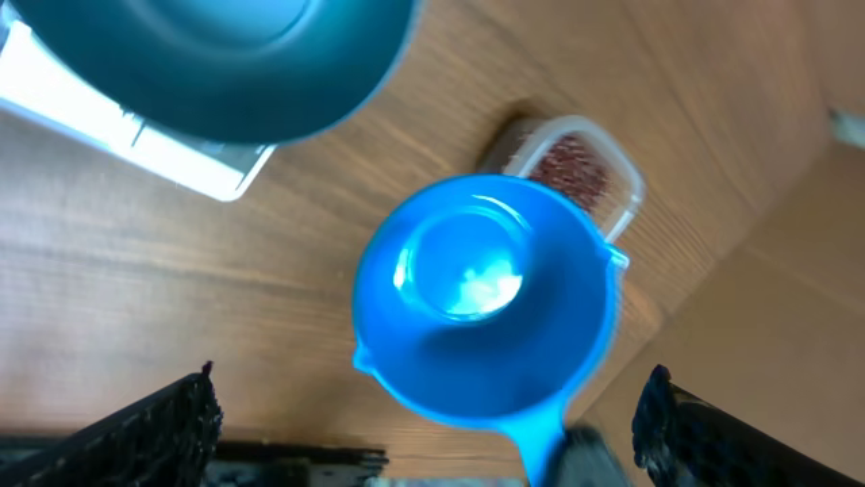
To be level with the scale at (46, 95), the gripper must still advance 7.1 inches.
The horizontal and vertical correction to target the scale at (46, 95) is 8.4 inches left and 1.6 inches up.
Seen from the camera, the blue scoop at (515, 326) lies at a depth of 6.9 inches.
The side-to-side move that centers the gripper on the blue scoop at (515, 326) is 1.3 inches right.
